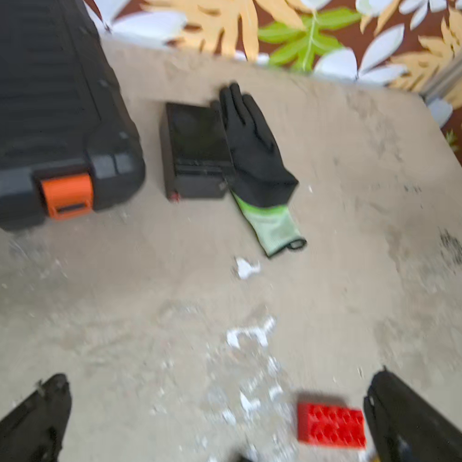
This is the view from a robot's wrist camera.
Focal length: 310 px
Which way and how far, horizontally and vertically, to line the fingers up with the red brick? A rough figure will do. The alignment correction needed for the red brick in the gripper's frame is 0.10 m right and 0.21 m down.
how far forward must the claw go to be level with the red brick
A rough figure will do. Measured along the approach axis, the fingertips are short of the red brick by 0.12 m.
